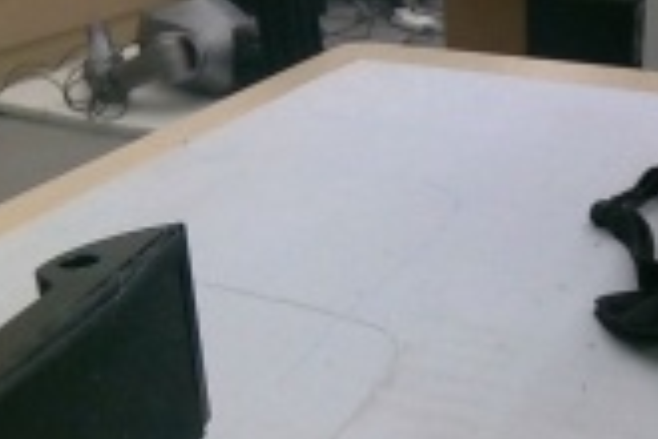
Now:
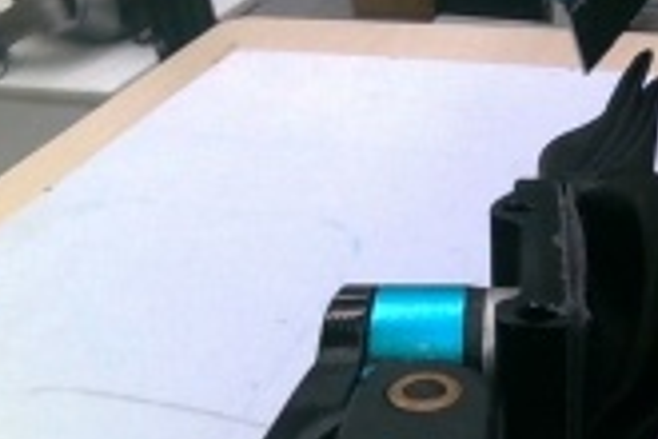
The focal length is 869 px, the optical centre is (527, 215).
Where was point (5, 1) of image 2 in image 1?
[133, 51]
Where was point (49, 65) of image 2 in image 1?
[163, 110]
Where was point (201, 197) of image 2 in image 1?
[320, 158]
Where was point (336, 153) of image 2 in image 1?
[444, 138]
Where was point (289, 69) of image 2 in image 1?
[405, 75]
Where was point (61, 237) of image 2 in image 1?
[195, 176]
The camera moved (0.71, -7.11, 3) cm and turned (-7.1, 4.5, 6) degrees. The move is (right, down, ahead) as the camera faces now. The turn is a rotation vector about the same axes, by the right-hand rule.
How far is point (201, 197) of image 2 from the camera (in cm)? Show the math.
Same point in image 1: (320, 158)
Lens distortion: small
With the camera's turn undone = (320, 158) rotated by (7.1, -4.5, -6) degrees = (232, 73)
Parallax in y = 73 - 197 = -124 px
Pixels from centre = 73 - 215 = -142 px
Depth = (focal length · move down - pixels from centre · move ahead) / parallax = (869 · (-7.11) - (-142) · 3) / (-124) = (-6178.59 - (-426)) / (-124) = -5752.59 / (-124) = 46.4 cm
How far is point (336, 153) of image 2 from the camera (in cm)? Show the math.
Same point in image 1: (444, 138)
Lens distortion: small
With the camera's turn undone = (444, 138) rotated by (7.1, -4.5, -6) degrees = (359, 39)
Parallax in y = 39 - 153 = -114 px
Pixels from centre = 39 - 215 = -176 px
Depth = (focal length · move down - pixels from centre · move ahead) / parallax = (869 · (-7.11) - (-176) · 3) / (-114) = (-6178.59 - (-528)) / (-114) = -5650.59 / (-114) = 49.6 cm
